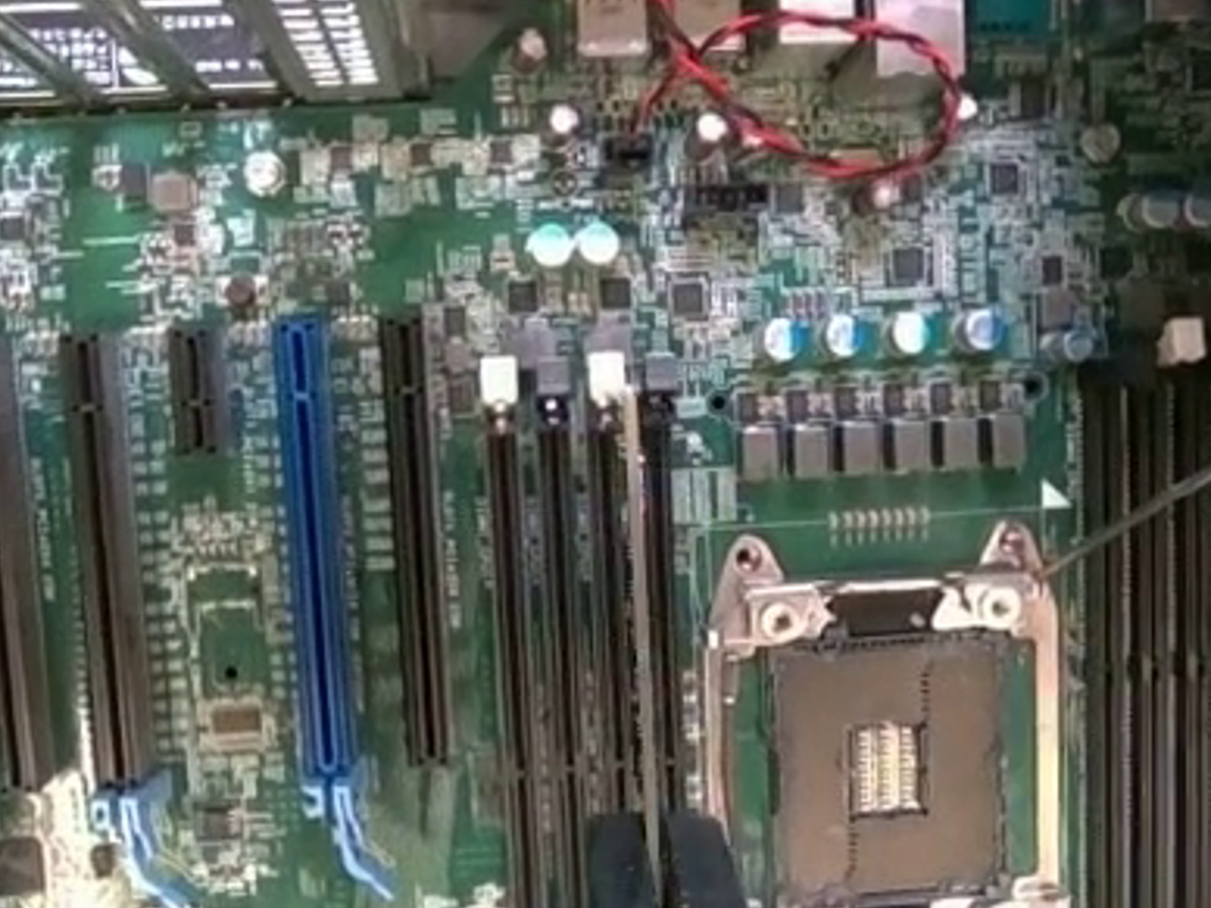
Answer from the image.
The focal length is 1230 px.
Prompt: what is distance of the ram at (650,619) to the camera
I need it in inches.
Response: 10.1

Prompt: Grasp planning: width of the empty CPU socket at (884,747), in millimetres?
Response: 48

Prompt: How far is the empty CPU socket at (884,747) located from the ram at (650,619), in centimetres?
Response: 5.8

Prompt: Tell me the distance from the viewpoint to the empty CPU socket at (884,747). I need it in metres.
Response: 0.261

